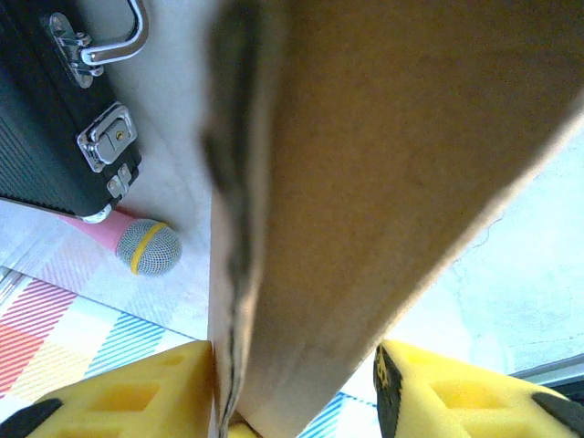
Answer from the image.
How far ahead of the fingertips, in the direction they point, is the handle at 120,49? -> 12.8 centimetres
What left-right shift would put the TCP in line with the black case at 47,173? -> 13.6 centimetres left
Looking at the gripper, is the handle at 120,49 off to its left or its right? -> Left
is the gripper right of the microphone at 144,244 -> Yes
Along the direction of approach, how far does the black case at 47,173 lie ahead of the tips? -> 12.1 centimetres
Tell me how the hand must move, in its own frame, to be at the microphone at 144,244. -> 12.3 centimetres left, 7.8 centimetres down and 19.3 centimetres forward
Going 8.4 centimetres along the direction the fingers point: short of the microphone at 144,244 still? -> Yes
